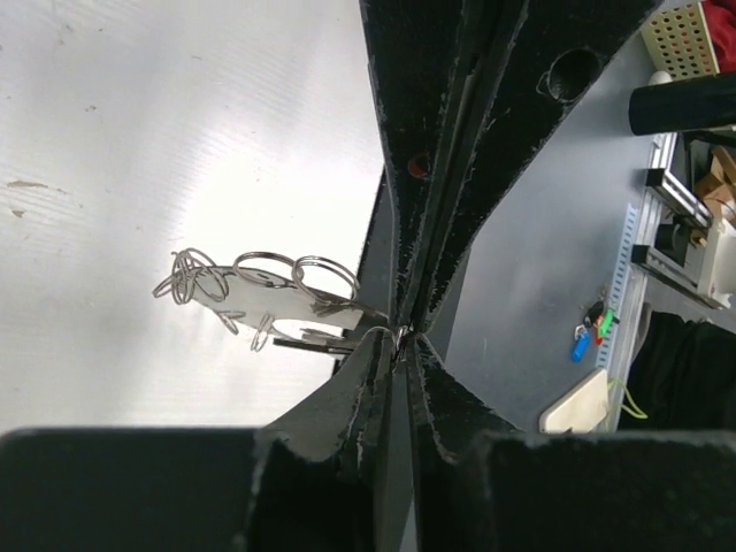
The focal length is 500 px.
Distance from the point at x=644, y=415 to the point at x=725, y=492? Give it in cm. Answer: 94.7cm.
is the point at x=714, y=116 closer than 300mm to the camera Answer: No.
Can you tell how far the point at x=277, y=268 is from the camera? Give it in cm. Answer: 38.5cm.
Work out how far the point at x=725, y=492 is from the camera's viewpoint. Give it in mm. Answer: 29mm.
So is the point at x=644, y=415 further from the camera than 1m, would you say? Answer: No.
